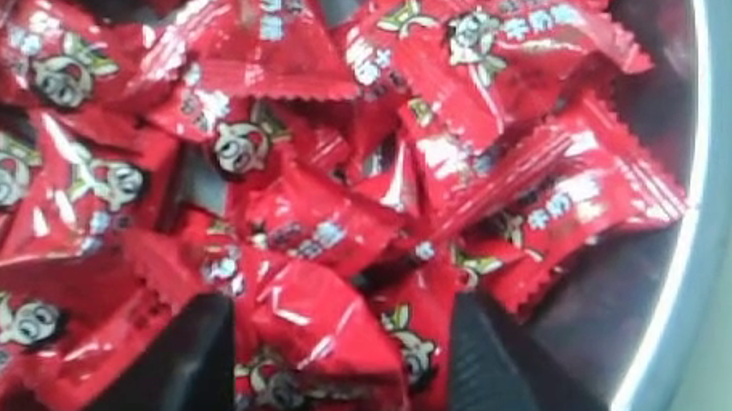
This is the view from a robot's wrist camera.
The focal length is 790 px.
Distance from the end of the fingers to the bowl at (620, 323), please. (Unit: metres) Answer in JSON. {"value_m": 0.050}
